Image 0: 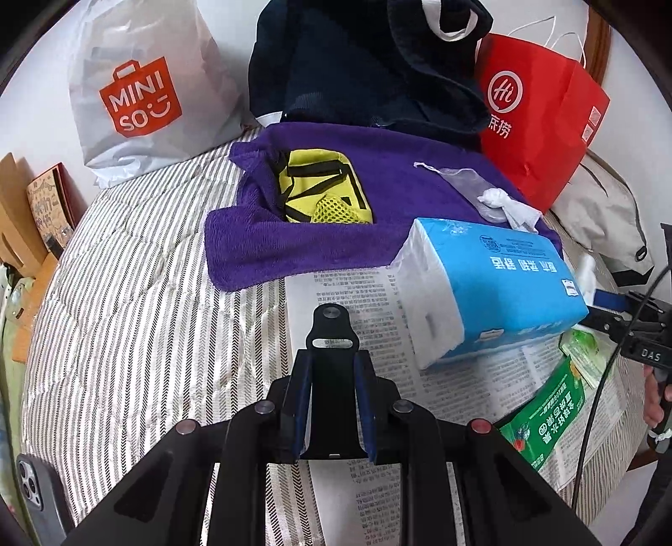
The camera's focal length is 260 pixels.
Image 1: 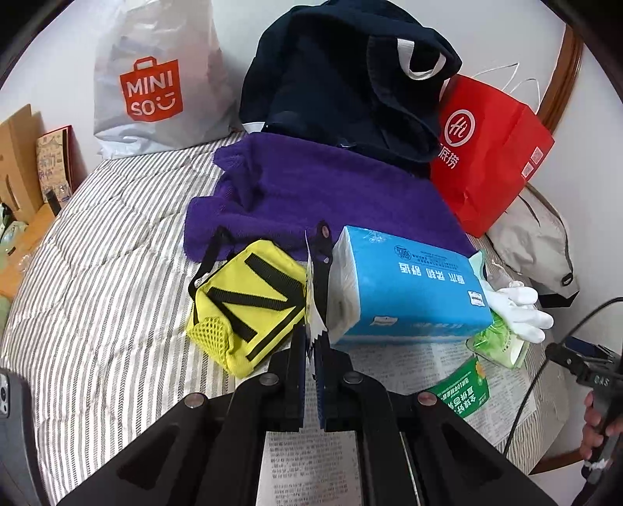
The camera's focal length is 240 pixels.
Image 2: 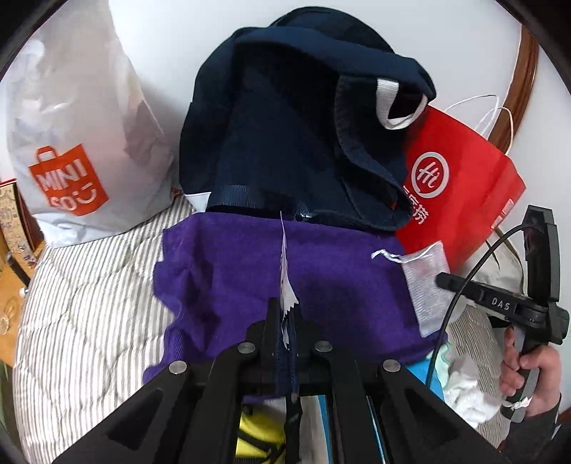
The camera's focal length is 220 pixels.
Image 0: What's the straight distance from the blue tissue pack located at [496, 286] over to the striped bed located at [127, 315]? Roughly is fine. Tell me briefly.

Looks like 10 inches.

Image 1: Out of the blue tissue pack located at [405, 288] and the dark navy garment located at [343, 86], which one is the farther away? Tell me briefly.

The dark navy garment, by depth.

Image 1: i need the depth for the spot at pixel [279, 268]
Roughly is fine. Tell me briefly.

About 8 inches.

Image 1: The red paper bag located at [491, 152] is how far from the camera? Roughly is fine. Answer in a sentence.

I'd estimate 10 inches.

